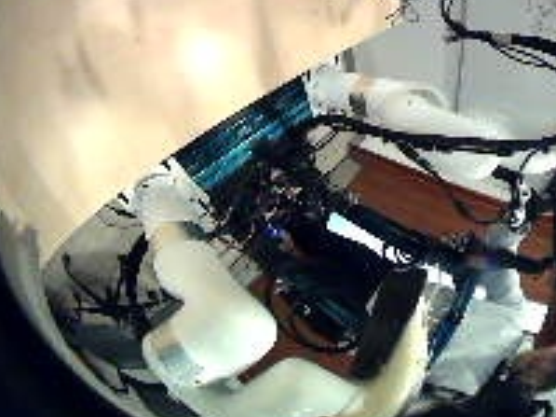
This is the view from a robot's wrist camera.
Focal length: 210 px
Is it the case that point (x=470, y=62) is closer to the camera than point (x=210, y=121)? (yes/no) -> no
Give me the depth of point (x=470, y=54). Measure in cm. Just the number. -> 54.3
Am I right that point (x=283, y=93) is closer to the camera than point (x=191, y=15), or not? (yes/no) -> no
Distance of point (x=311, y=113) from the lens in cm? Just the number. -> 50.3
